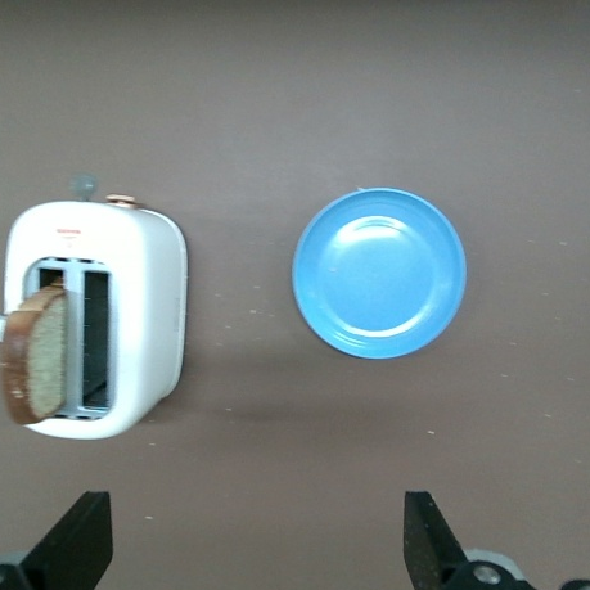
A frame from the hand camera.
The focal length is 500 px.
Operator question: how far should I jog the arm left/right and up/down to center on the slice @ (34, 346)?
left: 19.5 centimeters, up: 1.6 centimeters
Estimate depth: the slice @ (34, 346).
39.5 centimeters
